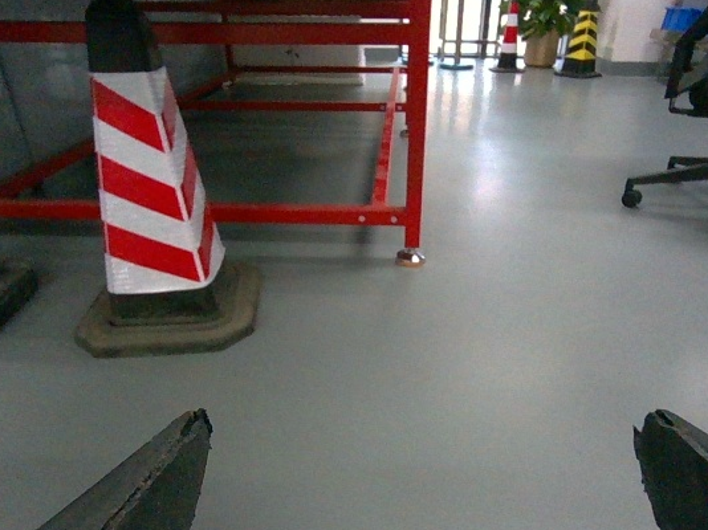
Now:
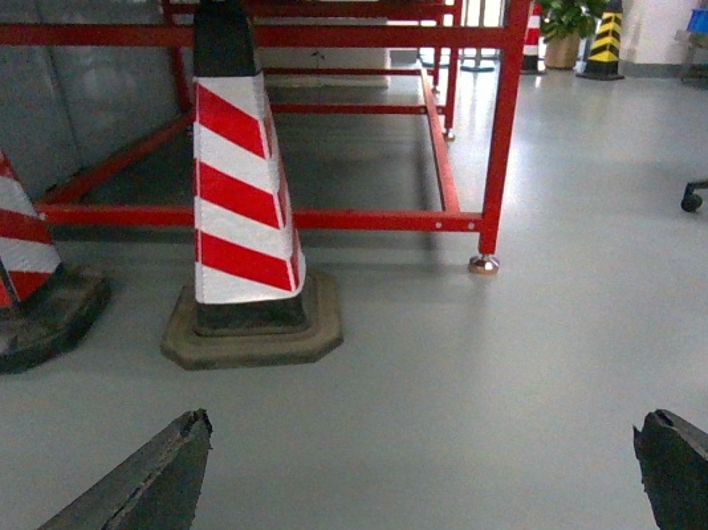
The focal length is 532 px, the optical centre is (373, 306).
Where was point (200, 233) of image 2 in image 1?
[106, 225]
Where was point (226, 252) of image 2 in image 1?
[132, 243]
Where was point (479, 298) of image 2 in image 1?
[401, 291]
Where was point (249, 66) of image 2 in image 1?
[144, 63]
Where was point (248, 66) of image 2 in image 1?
[143, 63]
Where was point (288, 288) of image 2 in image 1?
[196, 278]
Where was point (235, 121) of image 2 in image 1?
[132, 115]
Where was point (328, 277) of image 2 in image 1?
[251, 269]
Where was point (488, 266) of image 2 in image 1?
[415, 260]
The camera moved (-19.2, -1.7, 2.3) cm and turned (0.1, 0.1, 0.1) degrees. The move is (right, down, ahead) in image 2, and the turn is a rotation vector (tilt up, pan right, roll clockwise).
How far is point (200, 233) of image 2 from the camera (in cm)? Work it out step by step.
Same point in image 1: (106, 225)
Lens distortion: small
With the camera's turn undone = (106, 225) rotated by (-0.1, -0.1, -0.1) degrees = (105, 226)
Disparity in x = 105 - 200 = -95 px
Pixels from centre = 105 - 373 = -268 px
Depth = (focal length * move right - pixels from centre * move ahead) / disparity = (532 * (-19.2) - (-268) * 2.3) / (-95) = (-10214.4 - (-616.4)) / (-95) = -9598 / (-95) = 101.0 cm
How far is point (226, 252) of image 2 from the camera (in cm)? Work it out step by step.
Same point in image 1: (132, 243)
Lens distortion: small
With the camera's turn undone = (132, 243) rotated by (-0.1, -0.1, -0.1) degrees = (131, 244)
Disparity in x = 131 - 226 = -95 px
Pixels from centre = 131 - 373 = -242 px
Depth = (focal length * move right - pixels from centre * move ahead) / disparity = (532 * (-19.2) - (-242) * 2.3) / (-95) = (-10214.4 - (-556.6)) / (-95) = -9657.8 / (-95) = 101.7 cm
